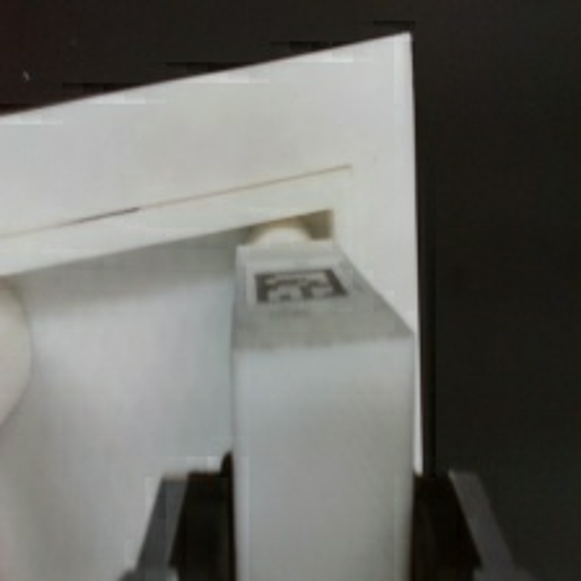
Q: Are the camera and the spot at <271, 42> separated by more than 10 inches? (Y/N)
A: N
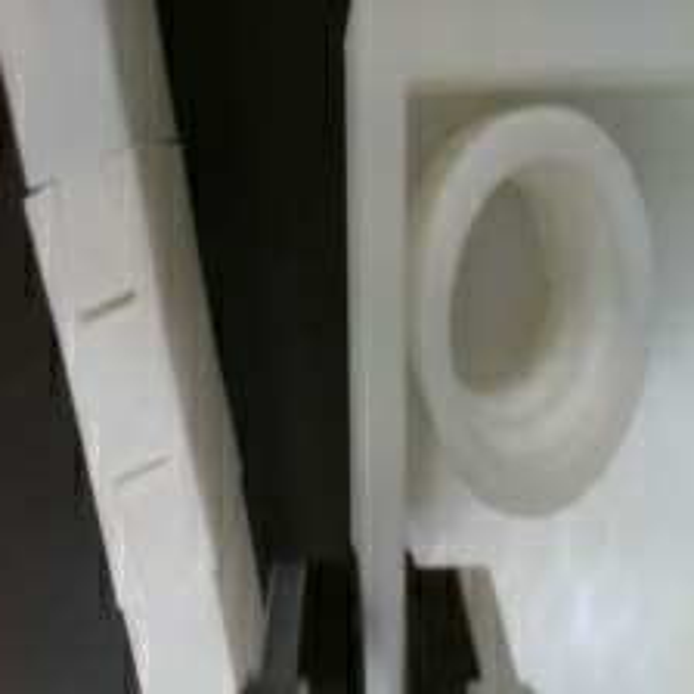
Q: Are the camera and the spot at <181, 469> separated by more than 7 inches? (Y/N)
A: N
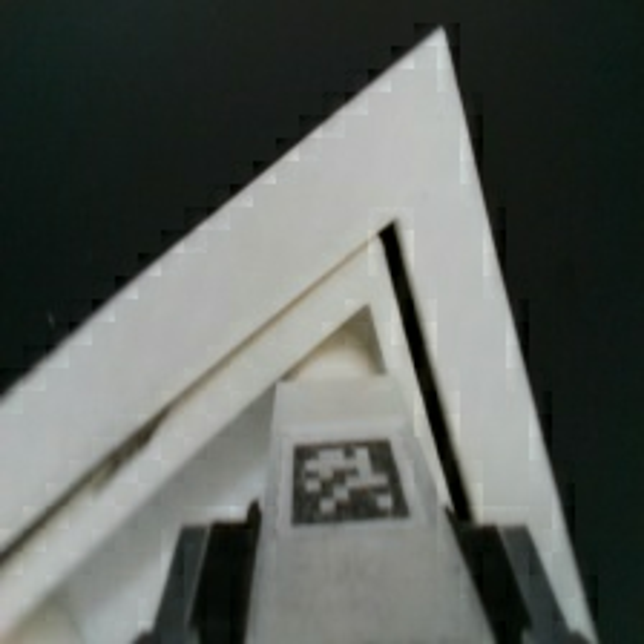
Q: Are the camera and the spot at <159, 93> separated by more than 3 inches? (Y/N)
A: Y
